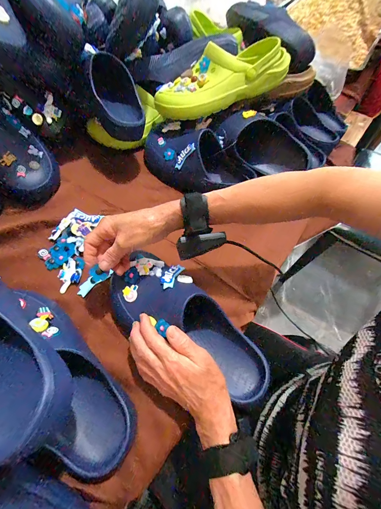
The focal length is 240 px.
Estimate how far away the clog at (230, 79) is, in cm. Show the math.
Opposite edges: (154, 102), (286, 50)
Physical size: about 30.4 cm
Size in the image = sqrt((286 - 154)^2 + (102 - 50)^2) = 142 px
Distance from the camera = focal length * physical size / size in the image = 240 * 30.4 / 142 = 51.4 cm
